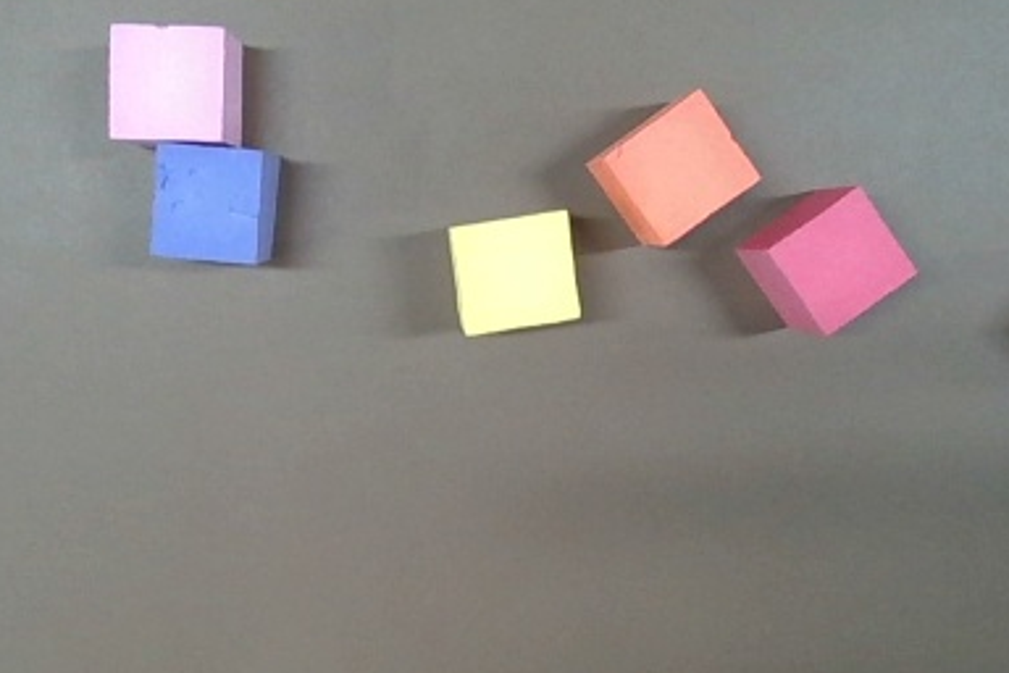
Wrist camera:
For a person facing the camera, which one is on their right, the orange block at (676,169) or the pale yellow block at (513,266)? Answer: the pale yellow block
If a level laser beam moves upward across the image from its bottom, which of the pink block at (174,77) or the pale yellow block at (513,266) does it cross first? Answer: the pale yellow block
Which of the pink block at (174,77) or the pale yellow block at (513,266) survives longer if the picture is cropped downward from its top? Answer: the pale yellow block
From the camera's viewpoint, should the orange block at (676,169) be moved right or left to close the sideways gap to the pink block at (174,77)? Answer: left
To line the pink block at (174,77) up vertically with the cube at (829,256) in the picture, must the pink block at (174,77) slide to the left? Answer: no
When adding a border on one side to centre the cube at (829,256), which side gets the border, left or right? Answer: right
